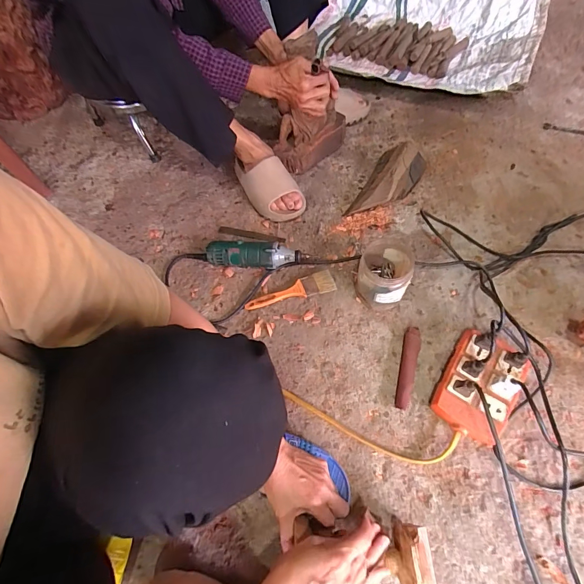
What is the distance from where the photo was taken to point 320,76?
68.1 cm

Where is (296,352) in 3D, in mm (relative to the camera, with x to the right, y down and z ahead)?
(8, 112, 654)

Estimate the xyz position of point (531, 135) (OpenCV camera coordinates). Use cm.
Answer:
(62.5, -40.8, 92.3)

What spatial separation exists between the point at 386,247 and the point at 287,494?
0.442 metres

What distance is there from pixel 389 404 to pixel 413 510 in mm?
155

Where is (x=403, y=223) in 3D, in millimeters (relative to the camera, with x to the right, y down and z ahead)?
(254, -155, 803)

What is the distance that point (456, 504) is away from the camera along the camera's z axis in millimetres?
532

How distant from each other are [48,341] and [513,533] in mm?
642

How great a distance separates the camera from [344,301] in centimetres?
70.1

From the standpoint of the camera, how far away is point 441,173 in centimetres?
86.2

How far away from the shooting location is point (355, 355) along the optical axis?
2.128 feet

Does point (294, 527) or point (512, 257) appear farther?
point (512, 257)

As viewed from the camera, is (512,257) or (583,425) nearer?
(583,425)

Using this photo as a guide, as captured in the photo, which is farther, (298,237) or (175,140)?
(175,140)

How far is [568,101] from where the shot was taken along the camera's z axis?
98.0 cm

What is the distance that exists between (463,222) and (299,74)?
0.472 meters

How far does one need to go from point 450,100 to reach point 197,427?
43.65 inches

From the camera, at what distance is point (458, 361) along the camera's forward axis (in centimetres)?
60.2

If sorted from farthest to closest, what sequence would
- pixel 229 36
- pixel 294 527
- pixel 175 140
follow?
1. pixel 175 140
2. pixel 229 36
3. pixel 294 527

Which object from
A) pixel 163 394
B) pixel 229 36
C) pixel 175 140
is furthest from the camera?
pixel 175 140

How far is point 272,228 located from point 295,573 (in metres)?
0.615

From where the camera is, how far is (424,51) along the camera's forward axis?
1023 mm

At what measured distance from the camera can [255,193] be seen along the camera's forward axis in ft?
2.588
